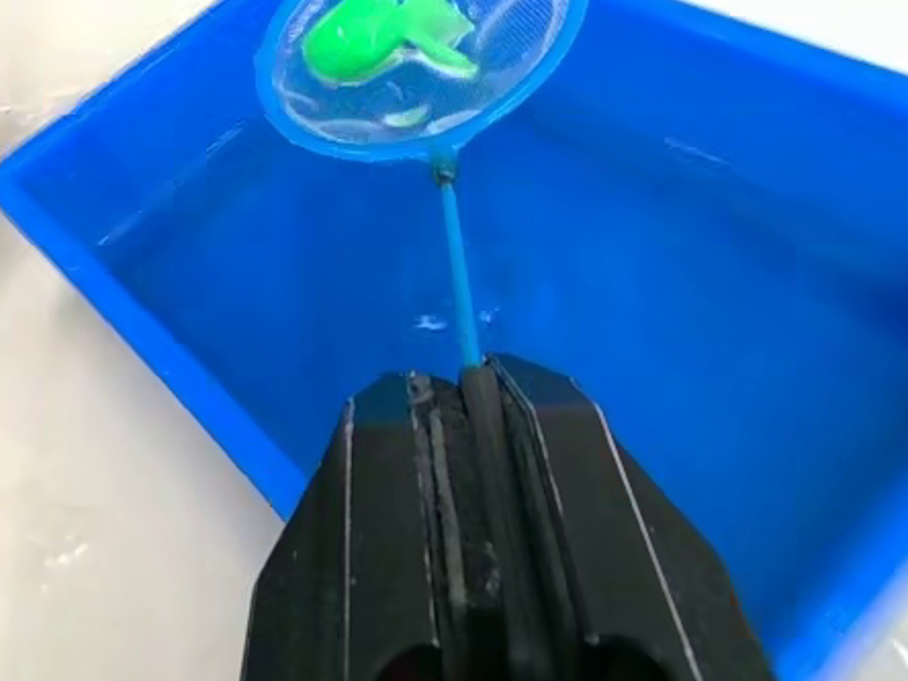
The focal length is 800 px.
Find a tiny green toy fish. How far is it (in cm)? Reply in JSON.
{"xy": [354, 41], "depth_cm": 18.3}
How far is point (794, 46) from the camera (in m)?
0.218
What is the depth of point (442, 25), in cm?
18.1
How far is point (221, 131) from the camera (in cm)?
33.2
